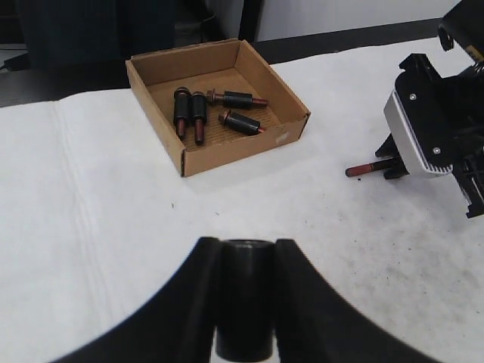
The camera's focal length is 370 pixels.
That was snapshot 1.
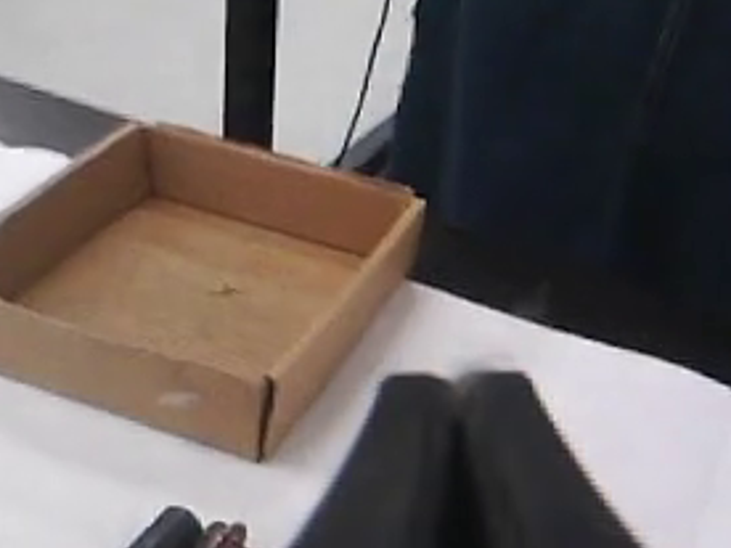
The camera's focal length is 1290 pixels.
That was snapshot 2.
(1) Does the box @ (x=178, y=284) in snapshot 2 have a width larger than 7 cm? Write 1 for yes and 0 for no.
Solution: 1
